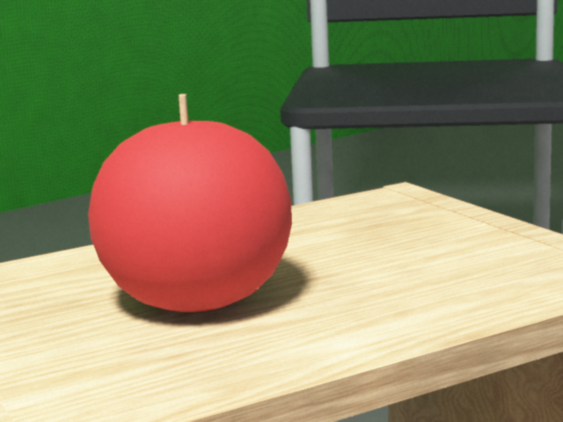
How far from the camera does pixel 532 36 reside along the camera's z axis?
4.001 metres

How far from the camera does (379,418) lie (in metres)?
1.613

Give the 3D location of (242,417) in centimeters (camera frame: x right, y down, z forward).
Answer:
(-1.1, 5.9, 31.4)

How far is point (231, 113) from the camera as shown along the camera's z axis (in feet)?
10.563

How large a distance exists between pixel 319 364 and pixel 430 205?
0.601 ft

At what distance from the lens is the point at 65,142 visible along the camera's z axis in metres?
2.899

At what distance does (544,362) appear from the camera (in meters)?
0.455

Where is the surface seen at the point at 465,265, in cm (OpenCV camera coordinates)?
(7.1, 2.1, 42.1)

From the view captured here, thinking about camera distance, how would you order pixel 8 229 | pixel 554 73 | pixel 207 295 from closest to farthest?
pixel 207 295 < pixel 554 73 < pixel 8 229

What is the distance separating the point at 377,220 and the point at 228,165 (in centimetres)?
14.1

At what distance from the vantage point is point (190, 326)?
0.374m

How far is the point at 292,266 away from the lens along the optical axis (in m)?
0.430

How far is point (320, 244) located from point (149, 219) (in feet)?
0.388

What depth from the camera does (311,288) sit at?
405 millimetres

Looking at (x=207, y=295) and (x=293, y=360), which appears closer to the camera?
(x=293, y=360)

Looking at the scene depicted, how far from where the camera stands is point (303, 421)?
1.066 ft

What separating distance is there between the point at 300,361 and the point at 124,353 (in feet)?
0.191

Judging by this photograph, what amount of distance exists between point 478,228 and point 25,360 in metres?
0.207

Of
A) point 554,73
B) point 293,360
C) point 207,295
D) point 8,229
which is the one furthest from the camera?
point 8,229

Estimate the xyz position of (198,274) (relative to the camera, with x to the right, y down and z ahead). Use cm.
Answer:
(-2.7, 2.1, 35.8)

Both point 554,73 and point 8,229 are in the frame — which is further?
point 8,229

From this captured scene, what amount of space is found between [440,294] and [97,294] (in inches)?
5.01

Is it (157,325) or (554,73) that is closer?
(157,325)
